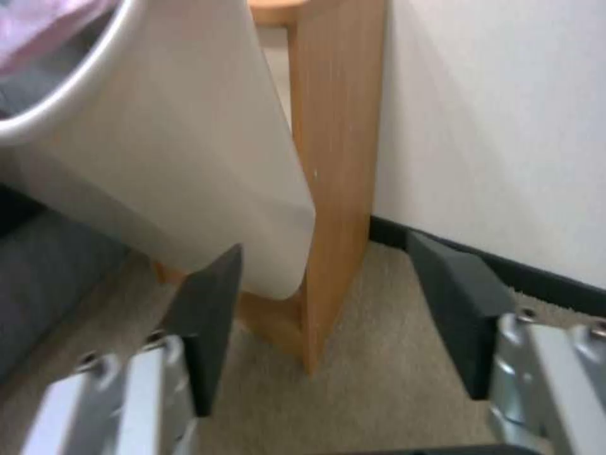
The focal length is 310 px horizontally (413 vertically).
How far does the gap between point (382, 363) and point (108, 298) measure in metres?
0.601

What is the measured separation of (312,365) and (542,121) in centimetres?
51.0

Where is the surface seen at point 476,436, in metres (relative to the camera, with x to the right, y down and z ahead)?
(0.277, 0.248, 0.488)

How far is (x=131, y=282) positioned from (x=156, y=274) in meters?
0.066

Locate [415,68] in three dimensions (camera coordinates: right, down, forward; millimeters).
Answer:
(210, -227, 579)

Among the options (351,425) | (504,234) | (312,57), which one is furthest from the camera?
(504,234)

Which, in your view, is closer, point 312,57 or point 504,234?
point 312,57

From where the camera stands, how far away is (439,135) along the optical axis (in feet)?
2.002

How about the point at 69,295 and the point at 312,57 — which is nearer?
the point at 312,57

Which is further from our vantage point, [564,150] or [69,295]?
[69,295]

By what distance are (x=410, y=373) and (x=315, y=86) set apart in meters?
0.422

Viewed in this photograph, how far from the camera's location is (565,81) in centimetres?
48.4

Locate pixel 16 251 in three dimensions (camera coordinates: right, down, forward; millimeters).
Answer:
(-502, 30, 535)

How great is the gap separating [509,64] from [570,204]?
22.8 cm

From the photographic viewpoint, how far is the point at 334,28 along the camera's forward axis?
0.387 metres

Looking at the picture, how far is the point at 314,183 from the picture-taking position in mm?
422

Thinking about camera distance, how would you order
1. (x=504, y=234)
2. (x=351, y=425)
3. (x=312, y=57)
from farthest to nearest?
1. (x=504, y=234)
2. (x=351, y=425)
3. (x=312, y=57)

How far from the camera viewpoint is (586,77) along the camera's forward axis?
471 millimetres

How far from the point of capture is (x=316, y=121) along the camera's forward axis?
38.9 cm

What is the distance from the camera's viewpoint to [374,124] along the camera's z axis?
2.071 ft

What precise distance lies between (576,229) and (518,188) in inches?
4.51

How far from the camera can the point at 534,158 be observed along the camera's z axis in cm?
54.9

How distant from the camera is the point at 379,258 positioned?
0.746 m
